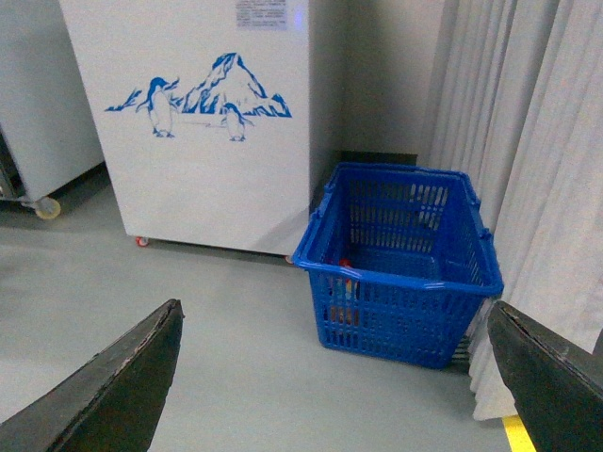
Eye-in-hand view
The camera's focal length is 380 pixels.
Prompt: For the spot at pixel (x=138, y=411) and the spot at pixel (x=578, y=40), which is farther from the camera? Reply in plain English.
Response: It's the spot at pixel (x=578, y=40).

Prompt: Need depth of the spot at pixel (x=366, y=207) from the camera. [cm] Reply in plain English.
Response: That's 96 cm.

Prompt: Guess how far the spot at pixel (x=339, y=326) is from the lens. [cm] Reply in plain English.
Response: Maybe 73 cm.

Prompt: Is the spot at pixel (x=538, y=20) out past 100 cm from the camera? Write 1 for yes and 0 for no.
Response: 0

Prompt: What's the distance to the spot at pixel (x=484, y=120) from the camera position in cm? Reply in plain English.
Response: 77 cm.

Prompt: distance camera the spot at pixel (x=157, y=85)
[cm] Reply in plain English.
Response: Approximately 79 cm.

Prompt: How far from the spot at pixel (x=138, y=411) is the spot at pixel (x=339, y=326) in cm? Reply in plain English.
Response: My estimate is 67 cm.

